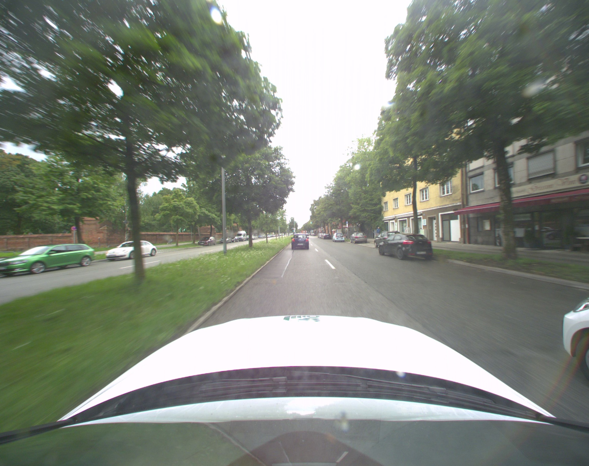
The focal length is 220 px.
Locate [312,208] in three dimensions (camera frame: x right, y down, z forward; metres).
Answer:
(4.48, -7.61, 71.98)

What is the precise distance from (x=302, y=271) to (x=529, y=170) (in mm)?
15689

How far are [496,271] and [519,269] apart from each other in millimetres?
655

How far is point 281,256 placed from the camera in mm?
14066

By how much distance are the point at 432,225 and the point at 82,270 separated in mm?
28525

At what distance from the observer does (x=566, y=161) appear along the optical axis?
1168 centimetres

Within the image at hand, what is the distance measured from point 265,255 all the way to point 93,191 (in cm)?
1483

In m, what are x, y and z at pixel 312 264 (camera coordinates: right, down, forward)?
(0.64, 1.55, 10.41)

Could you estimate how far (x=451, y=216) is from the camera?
67.6ft

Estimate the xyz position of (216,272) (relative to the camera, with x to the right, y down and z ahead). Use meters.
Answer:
(-2.84, 1.38, 7.66)

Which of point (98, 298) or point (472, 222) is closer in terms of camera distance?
point (98, 298)

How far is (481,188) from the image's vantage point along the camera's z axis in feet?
56.2

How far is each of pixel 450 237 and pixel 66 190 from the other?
33037mm

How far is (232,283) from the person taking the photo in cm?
595

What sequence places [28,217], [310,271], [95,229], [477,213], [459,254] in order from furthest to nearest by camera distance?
[28,217], [95,229], [477,213], [459,254], [310,271]

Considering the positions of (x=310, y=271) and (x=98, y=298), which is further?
(x=310, y=271)

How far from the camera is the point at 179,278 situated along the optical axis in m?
6.30

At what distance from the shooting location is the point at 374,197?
37.3 metres

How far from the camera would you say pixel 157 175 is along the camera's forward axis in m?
7.54

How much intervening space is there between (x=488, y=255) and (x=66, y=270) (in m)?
22.0

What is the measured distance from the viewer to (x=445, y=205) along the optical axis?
2124 cm

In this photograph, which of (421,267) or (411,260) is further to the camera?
(411,260)

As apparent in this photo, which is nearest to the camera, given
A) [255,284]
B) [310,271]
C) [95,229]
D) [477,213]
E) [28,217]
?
[255,284]
